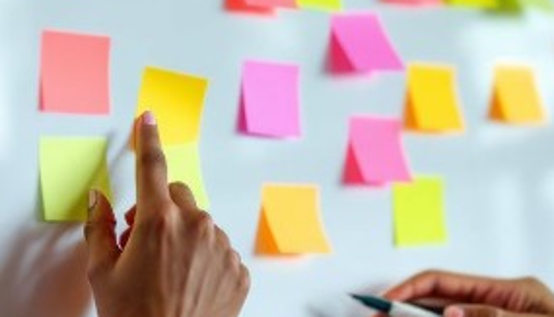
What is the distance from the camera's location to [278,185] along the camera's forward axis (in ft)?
3.45

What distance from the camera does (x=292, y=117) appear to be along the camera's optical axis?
1.07 m

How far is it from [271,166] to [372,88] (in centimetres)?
13

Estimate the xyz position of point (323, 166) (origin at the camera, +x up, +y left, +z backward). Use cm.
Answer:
(-1, -4, -108)

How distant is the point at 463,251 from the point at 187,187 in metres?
0.32

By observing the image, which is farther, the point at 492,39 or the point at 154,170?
the point at 492,39

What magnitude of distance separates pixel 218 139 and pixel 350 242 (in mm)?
158

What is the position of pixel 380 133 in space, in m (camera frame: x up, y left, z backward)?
(0.02, -0.09, -1.11)

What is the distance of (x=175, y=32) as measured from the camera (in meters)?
1.01

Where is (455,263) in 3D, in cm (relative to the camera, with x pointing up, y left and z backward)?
(-10, -16, -115)

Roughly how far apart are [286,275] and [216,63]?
19 cm

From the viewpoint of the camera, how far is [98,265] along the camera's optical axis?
2.97 ft

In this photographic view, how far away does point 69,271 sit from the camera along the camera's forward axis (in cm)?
94

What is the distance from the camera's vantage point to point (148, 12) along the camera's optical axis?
39.1 inches

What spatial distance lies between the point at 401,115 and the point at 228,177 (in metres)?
0.19

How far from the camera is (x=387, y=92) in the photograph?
1122mm

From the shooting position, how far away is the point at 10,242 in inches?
36.2

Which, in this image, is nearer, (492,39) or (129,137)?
(129,137)

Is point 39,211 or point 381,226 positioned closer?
point 39,211

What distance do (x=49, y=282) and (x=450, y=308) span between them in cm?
35

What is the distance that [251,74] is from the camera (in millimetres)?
1042
